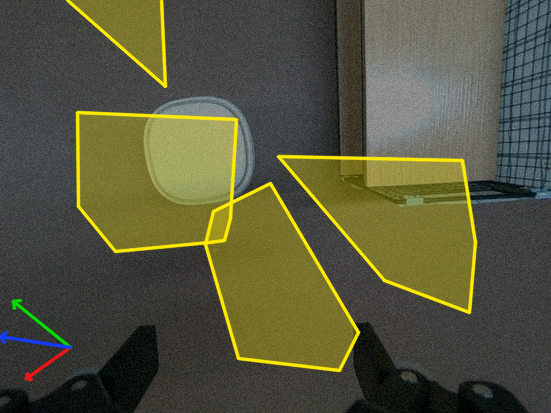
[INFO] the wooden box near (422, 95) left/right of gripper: right
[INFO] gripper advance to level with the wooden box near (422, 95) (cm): 23.8
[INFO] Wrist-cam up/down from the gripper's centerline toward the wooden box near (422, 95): up
